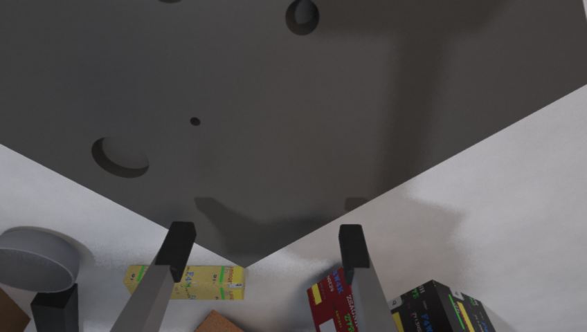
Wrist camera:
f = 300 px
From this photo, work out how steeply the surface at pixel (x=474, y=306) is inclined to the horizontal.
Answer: 90°
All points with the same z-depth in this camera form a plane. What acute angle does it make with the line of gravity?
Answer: 49°
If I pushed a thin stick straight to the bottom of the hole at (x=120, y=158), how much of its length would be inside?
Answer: 0.7 centimetres
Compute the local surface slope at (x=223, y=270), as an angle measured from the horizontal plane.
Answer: 90°
